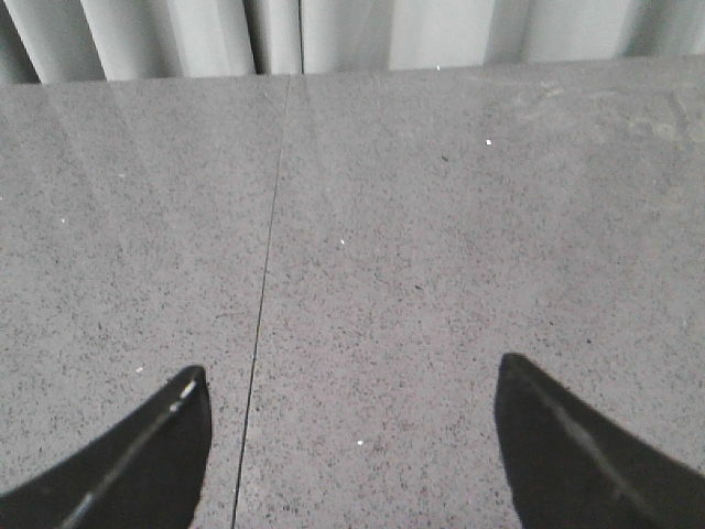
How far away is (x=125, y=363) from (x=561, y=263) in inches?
13.43

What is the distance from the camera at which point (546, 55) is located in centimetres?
71.6

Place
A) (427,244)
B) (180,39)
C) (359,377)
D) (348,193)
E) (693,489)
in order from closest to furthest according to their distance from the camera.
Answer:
1. (693,489)
2. (359,377)
3. (427,244)
4. (348,193)
5. (180,39)

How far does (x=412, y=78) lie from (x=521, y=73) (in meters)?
0.13

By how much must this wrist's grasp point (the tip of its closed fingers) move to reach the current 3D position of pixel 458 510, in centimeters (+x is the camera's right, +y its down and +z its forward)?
(5.9, 11.4, 19.2)

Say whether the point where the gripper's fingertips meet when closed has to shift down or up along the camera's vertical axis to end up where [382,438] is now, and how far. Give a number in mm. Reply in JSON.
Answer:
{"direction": "down", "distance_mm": 85}

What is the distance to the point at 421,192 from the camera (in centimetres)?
51.1

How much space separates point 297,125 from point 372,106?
91 millimetres

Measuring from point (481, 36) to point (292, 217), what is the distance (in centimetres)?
35.4

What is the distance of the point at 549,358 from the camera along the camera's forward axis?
37.7 centimetres

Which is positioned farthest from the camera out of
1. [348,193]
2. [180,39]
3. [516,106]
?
[180,39]

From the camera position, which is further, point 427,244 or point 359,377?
point 427,244

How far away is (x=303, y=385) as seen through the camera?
1.211 ft

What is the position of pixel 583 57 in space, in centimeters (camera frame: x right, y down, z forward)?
(29.8, -24.6, 69.7)

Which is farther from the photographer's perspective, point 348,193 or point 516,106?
point 516,106

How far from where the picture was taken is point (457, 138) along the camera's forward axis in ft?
1.88

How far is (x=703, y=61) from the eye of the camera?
0.67 metres

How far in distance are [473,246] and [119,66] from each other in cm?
50.3

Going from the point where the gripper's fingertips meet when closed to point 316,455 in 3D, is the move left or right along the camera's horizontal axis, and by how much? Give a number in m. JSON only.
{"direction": "left", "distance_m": 0.023}

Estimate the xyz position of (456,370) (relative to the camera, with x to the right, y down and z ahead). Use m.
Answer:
(0.073, 0.082, 0.372)

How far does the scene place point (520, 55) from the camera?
723mm

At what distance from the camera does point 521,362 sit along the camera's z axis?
0.360 ft

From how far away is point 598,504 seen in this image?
7.1 cm

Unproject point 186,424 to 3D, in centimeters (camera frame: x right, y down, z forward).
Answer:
(-2.9, 3.0, 9.6)

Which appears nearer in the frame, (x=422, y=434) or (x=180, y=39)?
(x=422, y=434)

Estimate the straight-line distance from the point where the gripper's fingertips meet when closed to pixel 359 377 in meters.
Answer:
0.26

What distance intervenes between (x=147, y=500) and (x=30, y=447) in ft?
1.07
